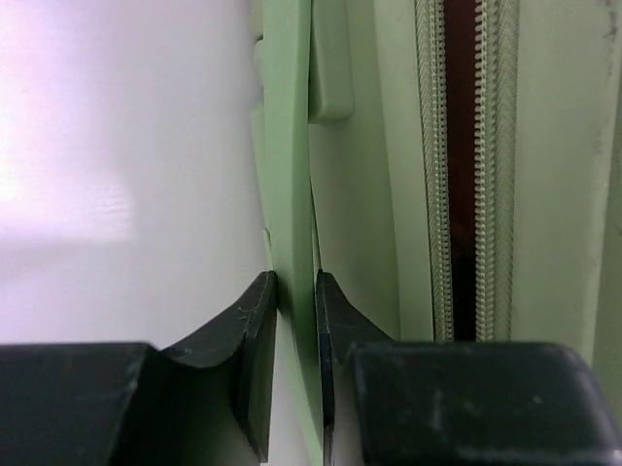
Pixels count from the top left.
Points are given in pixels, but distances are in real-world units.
how far away is the spot at pixel [12, 283] from the spot at pixel [570, 133]
=> Around 7.6 in.
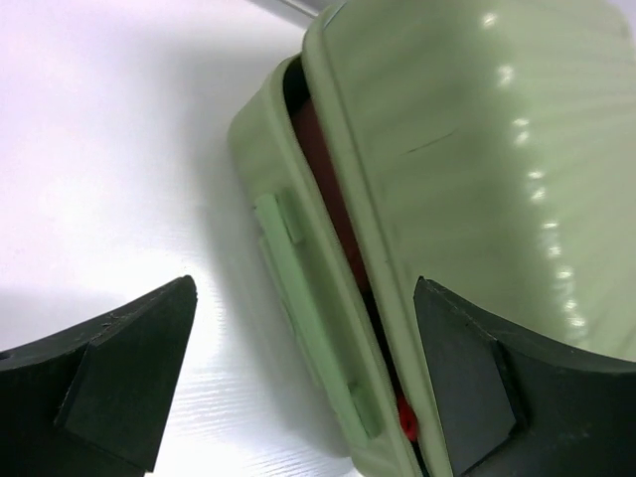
how far away is the spot at pixel [40, 161] from the spot at pixel [235, 33]
=> Around 9.2 in.
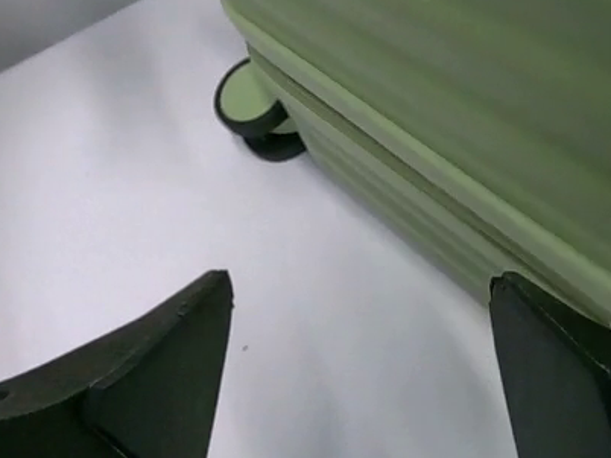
how far away is the spot at pixel [275, 253] from the spot at pixel [546, 159]
=> Around 9.5 in.
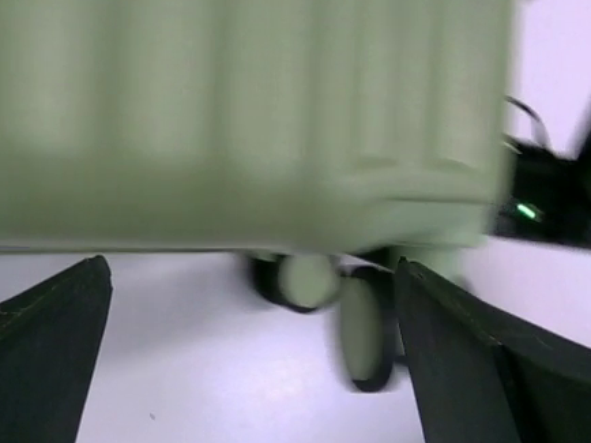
how far away is the spot at pixel [48, 430] from the spot at pixel [366, 33]
=> Around 5.7 in.
